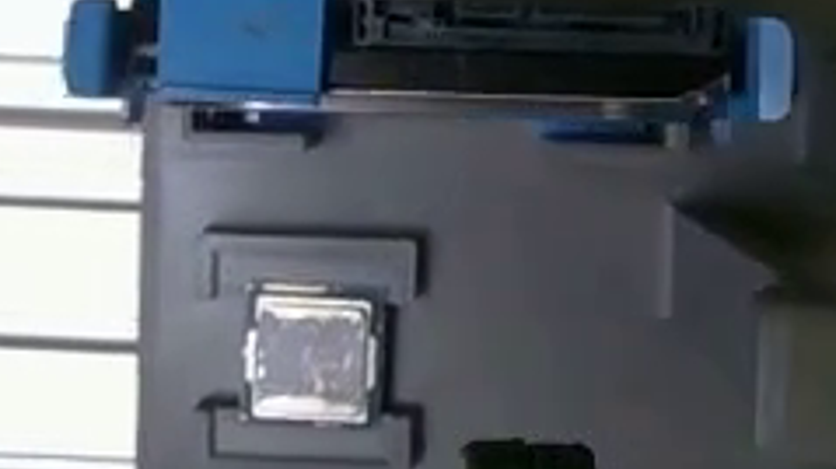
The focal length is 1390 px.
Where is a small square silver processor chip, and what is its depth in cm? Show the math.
Pixel: (313, 341)
Endpoints: (245, 352), (377, 363)
Size in the image = √((377 - 245)² + (363 - 352)²) = 132 px
Actual size ≈ 3.5 cm
Distance = focal length · actual size / size in the image = 1390 · 3.5 / 132 = 36.9 cm
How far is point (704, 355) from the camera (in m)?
0.37
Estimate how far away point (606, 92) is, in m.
0.22
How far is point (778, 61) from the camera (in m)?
0.21
